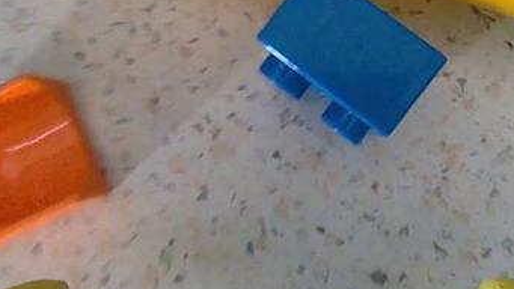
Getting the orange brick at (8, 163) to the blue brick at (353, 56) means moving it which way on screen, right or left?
right

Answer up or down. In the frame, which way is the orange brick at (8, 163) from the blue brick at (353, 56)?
down

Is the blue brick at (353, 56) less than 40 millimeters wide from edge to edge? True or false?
true

